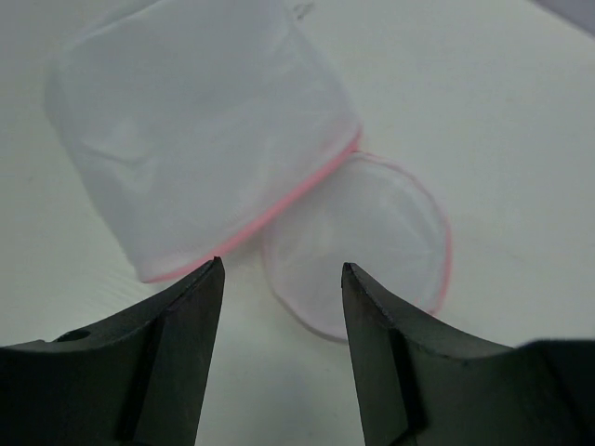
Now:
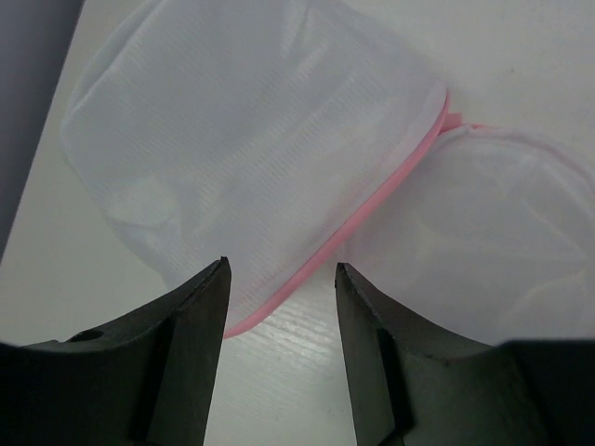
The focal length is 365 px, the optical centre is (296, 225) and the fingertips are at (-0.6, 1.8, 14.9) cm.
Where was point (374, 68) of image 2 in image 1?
[323, 88]
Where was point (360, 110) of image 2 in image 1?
[309, 114]
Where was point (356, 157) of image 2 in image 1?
[301, 147]
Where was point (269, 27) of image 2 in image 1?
[262, 32]
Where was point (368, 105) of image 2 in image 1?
[315, 113]
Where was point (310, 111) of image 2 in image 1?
[274, 105]
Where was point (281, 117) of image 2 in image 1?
[251, 103]
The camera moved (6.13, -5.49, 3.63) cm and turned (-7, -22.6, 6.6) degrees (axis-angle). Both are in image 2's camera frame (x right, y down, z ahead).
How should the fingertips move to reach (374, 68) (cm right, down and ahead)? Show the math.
Match in image 1: (323, 88)
Lens distortion: small
Corrected for the turn = (323, 88) rotated by (7, 22.6, -6.6) degrees = (464, 3)
Shift in x = 464 - 374 = 90 px
Pixels from centre = 464 - 296 = 168 px
Depth = (focal length · move right - pixels from centre · move ahead) / shift = (365 · 6.13 - 168 · 3.63) / 90 = (2237.45 - 609.84) / 90 = 1627.61 / 90 = 18.1 cm
Right of the camera = (x - centre x) · depth / focal length = (374 - 296) · 18.1 / 365 = 3.9 cm
Down from the camera = (y - centre y) · depth / focal length = (68 - 225) · 18.1 / 365 = -7.8 cm
Offset = (right, down, depth) - fingertips = (3.9, -7.8, 18.1) - (-0.6, 1.8, 14.9) = (4.5, -9.6, 3.2) cm
Between the fingers? no
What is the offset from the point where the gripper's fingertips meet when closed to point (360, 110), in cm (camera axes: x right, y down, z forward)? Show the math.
Match in image 1: (309, 114)
Lens distortion: small
Corrected for the turn = (309, 114) rotated by (7, 22.6, -6.6) degrees = (449, 39)
Shift in x = 449 - 360 = 89 px
Pixels from centre = 449 - 296 = 153 px
Depth = (focal length · move right - pixels from centre · move ahead) / shift = (365 · 6.13 - 153 · 3.63) / 89 = (2237.45 - 555.39) / 89 = 1682.06 / 89 = 18.9 cm
Right of the camera = (x - centre x) · depth / focal length = (360 - 296) · 18.9 / 365 = 3.3 cm
Down from the camera = (y - centre y) · depth / focal length = (110 - 225) · 18.9 / 365 = -6.0 cm
Offset = (right, down, depth) - fingertips = (3.3, -6.0, 18.9) - (-0.6, 1.8, 14.9) = (3.9, -7.8, 4.0) cm
Between the fingers? no
